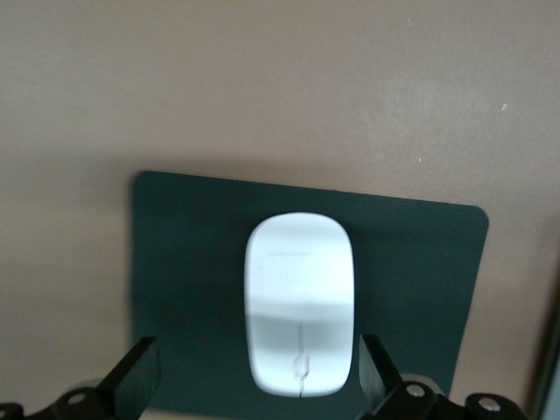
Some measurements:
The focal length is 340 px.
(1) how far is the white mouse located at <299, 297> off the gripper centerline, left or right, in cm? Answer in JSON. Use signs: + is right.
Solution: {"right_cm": 1.9}
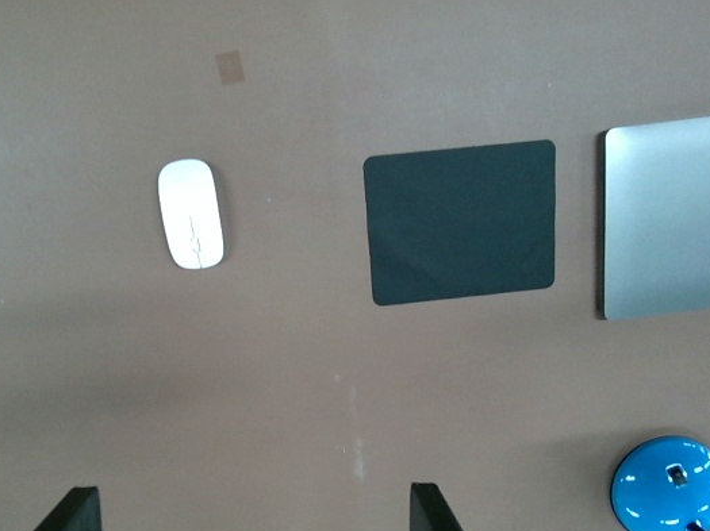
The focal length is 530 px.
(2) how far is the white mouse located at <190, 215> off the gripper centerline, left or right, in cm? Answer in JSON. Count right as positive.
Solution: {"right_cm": -9.5}
